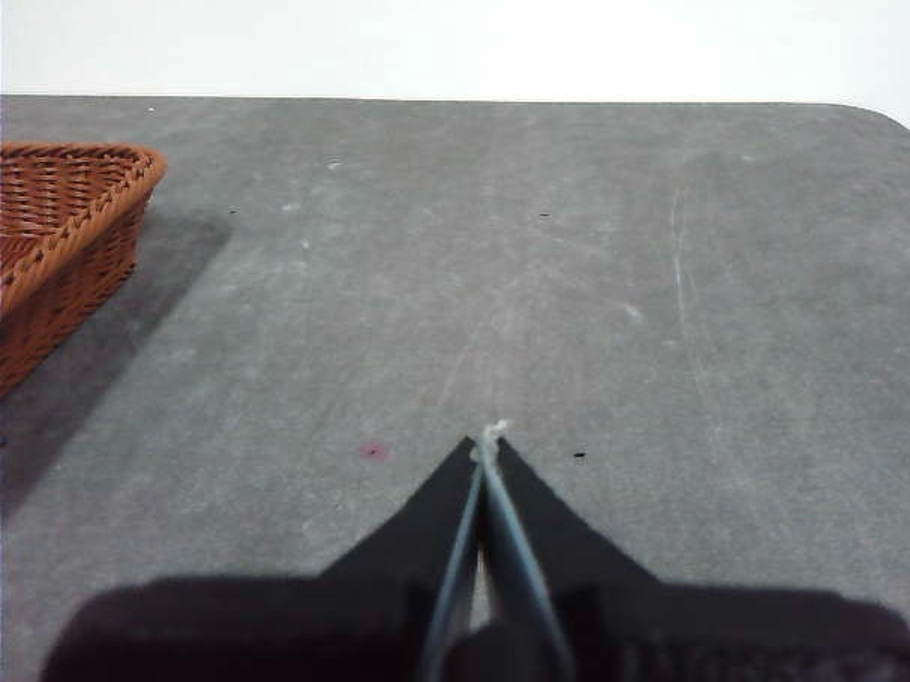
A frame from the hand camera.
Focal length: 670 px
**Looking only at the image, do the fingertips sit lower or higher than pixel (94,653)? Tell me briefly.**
In the image, the fingertips appear higher than pixel (94,653).

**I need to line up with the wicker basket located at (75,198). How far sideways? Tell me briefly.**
Looks like 25.2 centimetres to the left.

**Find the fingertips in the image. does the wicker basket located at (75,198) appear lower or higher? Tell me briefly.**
In the image, the wicker basket located at (75,198) appears higher than the fingertips.

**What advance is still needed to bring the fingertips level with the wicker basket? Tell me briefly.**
It's 29.7 centimetres.

